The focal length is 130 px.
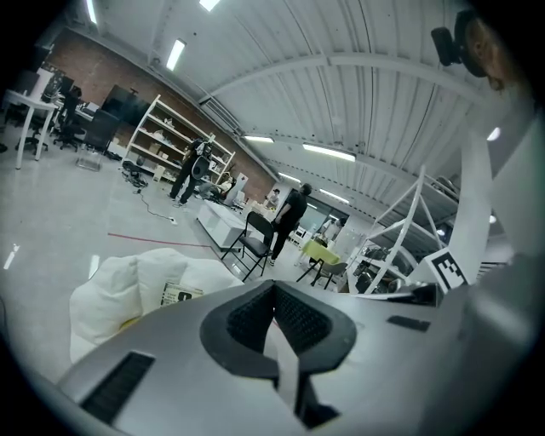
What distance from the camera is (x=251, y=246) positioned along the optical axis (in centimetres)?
156.0

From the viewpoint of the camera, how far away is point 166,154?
3.005 metres

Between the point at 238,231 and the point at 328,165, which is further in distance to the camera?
the point at 328,165

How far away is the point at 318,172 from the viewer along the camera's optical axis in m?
4.611

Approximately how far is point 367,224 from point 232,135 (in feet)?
22.579

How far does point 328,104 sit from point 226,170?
14.104 feet

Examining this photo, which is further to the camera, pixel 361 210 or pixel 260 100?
pixel 361 210

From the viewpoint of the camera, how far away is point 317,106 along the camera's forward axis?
1.911 metres

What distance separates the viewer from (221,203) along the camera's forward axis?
4956 millimetres

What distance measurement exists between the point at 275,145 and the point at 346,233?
15.429 ft

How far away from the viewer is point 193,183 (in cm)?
251.5

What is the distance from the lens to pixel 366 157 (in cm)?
228.3

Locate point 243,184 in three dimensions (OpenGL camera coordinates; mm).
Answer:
(-1365, 1525, -5659)

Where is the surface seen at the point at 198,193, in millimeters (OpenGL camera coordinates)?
(-2572, 837, -4060)

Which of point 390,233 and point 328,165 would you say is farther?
point 328,165

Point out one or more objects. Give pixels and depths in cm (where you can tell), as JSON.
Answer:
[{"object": "book", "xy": [180, 295], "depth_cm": 43.2}, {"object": "seat", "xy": [118, 285]}]

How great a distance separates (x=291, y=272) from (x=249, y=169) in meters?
4.981

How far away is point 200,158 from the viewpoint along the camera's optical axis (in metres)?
2.296
